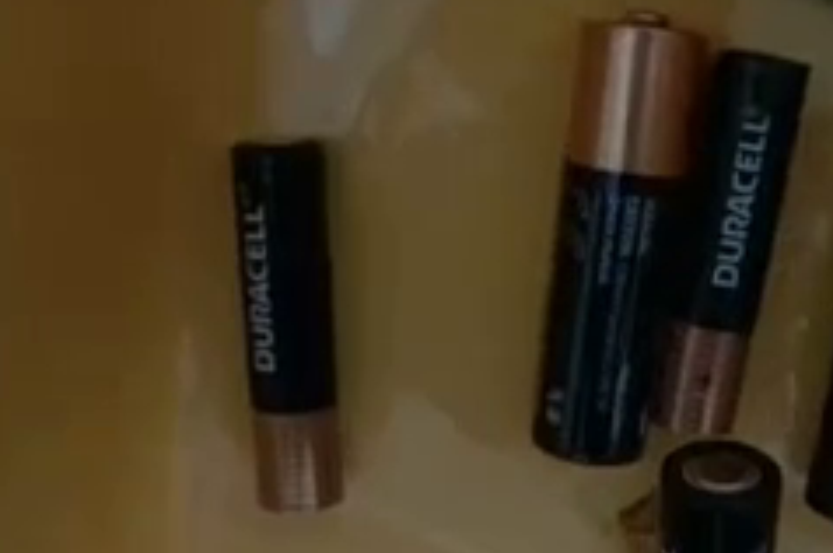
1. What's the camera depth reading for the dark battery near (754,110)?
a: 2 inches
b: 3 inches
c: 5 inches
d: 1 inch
c
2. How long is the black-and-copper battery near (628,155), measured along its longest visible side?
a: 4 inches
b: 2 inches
b
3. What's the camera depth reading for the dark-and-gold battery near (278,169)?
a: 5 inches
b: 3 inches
a
